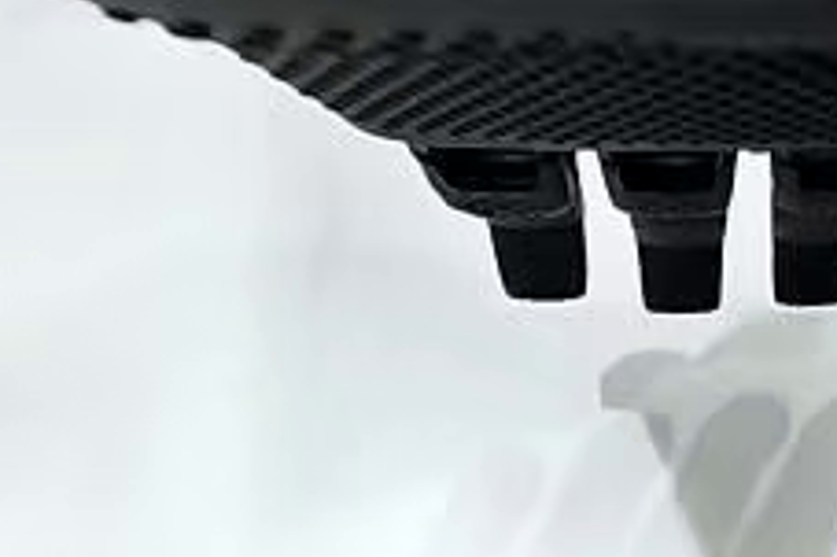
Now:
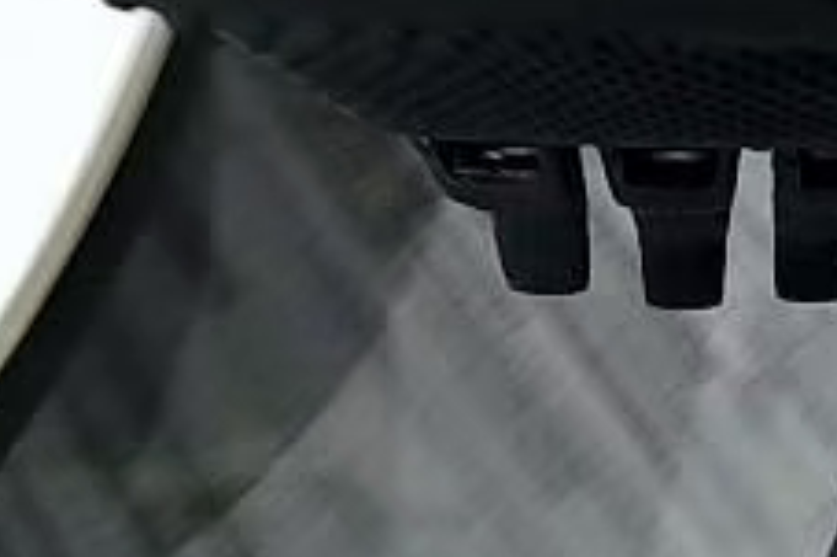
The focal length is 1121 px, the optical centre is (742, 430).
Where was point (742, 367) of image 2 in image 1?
out of view
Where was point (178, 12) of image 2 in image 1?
on the gripper
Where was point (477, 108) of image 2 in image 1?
on the gripper
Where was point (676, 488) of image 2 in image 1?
out of view
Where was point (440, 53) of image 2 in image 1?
on the gripper
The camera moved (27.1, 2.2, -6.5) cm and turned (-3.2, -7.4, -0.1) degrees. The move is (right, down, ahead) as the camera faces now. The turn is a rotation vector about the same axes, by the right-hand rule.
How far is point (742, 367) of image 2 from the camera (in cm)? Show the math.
In image 1: out of view, so can't triangulate
Depth: about 67.8 cm
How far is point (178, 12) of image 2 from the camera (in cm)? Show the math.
In image 1: it moves with the camera, so can't triangulate
Depth: about 6.7 cm
